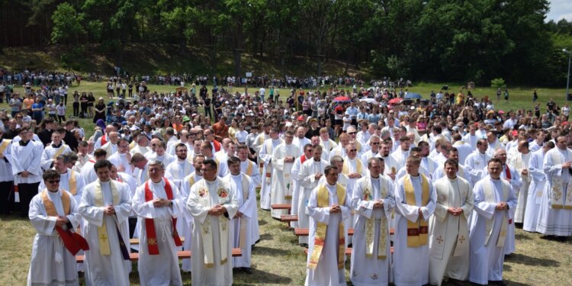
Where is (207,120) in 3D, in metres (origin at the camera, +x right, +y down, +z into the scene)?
(-2.76, -0.77, 18.55)

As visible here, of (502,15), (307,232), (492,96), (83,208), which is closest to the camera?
(83,208)

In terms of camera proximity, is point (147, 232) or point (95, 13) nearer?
point (147, 232)

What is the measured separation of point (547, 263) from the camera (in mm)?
10180

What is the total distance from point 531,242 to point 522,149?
2248mm

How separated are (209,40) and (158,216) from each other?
7069 centimetres

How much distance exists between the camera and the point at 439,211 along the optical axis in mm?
8523

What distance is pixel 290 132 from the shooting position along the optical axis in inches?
520

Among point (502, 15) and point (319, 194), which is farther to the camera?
point (502, 15)

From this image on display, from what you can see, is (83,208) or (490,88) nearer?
(83,208)

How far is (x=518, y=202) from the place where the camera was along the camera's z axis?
12.9 meters

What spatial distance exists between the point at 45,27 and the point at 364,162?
61126mm

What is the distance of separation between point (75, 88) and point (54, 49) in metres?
19.9

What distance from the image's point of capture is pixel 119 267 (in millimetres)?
8008

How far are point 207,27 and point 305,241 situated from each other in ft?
217

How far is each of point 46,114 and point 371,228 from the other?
84.1 feet

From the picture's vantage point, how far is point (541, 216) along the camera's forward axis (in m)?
12.0

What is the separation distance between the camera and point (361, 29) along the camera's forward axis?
242 feet

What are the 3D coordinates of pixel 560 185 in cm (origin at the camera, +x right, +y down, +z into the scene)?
(604, 94, 1170)

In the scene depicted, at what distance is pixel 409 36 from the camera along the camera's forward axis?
72000 millimetres

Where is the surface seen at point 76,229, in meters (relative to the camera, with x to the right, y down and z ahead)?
(-3.25, 1.34, 8.25)

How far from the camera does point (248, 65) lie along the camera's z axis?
234 feet

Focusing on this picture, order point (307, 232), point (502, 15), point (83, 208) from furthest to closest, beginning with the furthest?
point (502, 15)
point (307, 232)
point (83, 208)
